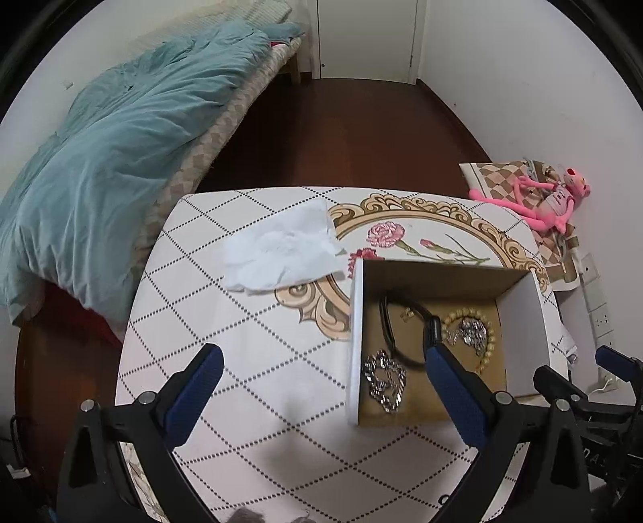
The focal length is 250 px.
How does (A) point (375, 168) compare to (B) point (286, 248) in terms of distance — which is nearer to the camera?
(B) point (286, 248)

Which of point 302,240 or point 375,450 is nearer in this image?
point 375,450

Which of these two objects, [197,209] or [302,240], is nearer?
[302,240]

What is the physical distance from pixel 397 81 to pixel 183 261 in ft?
7.684

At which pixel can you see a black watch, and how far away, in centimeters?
(396, 322), 22.9 centimeters

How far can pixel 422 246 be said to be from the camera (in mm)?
274

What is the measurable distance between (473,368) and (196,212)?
39.3 centimetres

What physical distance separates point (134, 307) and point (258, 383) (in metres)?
0.191

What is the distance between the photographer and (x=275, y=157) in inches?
41.48

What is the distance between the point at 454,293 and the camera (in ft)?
0.727

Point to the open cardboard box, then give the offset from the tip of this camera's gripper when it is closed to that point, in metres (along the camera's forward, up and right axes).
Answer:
(519, 318), offset (0.057, -0.010, 0.197)

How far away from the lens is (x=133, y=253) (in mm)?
264

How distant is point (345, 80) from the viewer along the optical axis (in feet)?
5.377

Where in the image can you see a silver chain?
[384,380]

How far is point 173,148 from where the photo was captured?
32.3 centimetres

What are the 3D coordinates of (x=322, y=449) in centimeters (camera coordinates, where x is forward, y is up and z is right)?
(17.7, -15.5, -0.1)

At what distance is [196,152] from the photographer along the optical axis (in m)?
0.403

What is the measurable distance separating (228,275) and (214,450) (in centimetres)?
18.5

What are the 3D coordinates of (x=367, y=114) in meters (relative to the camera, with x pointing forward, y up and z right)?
(1.273, 0.971, 0.272)

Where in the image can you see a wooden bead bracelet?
[478, 334]

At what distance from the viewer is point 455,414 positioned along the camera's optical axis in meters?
0.075
